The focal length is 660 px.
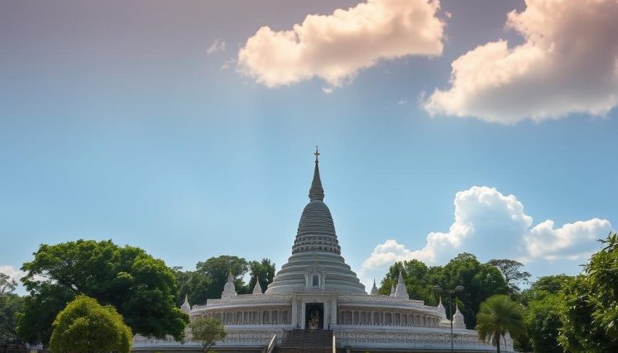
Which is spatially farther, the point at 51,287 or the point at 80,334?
the point at 51,287

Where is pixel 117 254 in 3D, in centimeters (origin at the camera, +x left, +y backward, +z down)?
(1706, -5849, 691)

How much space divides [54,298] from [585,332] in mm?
40553

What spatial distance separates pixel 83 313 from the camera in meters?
37.6

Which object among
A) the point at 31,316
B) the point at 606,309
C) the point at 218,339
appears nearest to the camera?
the point at 606,309

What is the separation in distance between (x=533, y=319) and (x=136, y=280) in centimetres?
4188

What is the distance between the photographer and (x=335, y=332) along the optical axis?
7198 cm

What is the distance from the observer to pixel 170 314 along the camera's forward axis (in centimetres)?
5711

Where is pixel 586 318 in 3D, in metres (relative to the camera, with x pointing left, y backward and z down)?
(-14.22, -34.28, 7.30)

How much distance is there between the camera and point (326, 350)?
65024 millimetres

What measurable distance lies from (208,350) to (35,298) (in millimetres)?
19765

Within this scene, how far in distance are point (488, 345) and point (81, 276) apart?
43.3 meters

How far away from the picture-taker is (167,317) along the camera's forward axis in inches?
2245

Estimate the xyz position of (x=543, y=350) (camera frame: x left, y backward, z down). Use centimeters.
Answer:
(-2465, -7008, 1825)

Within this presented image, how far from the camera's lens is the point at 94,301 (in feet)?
127

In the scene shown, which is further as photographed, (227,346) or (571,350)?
(227,346)

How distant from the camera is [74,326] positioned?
1432 inches

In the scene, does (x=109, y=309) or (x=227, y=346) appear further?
(x=227, y=346)

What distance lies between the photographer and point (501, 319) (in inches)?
2348

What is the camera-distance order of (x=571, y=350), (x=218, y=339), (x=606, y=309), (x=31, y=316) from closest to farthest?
1. (x=606, y=309)
2. (x=571, y=350)
3. (x=31, y=316)
4. (x=218, y=339)

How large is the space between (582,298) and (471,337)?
143 ft

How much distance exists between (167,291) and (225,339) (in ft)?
42.6

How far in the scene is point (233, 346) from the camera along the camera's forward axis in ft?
224
